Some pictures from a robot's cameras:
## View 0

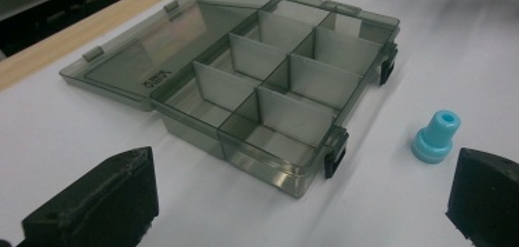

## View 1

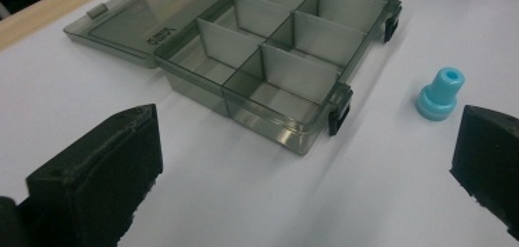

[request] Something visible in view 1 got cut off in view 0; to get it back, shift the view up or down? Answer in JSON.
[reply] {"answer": "down"}
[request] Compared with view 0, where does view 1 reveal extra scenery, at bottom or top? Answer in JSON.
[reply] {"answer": "bottom"}
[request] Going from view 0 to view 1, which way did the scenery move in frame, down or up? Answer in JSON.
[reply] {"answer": "up"}
